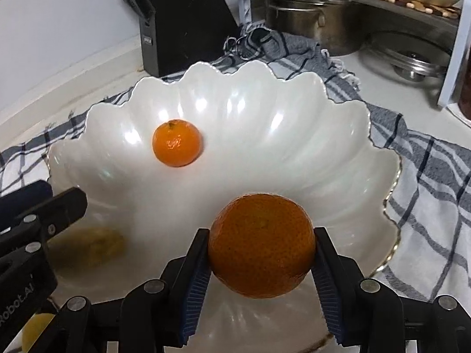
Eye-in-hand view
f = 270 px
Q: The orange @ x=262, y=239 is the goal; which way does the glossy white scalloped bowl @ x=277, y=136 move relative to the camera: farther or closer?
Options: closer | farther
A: closer
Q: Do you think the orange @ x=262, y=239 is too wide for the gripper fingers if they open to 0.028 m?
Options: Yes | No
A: Yes
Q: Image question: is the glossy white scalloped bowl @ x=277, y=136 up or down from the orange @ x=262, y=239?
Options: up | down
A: up
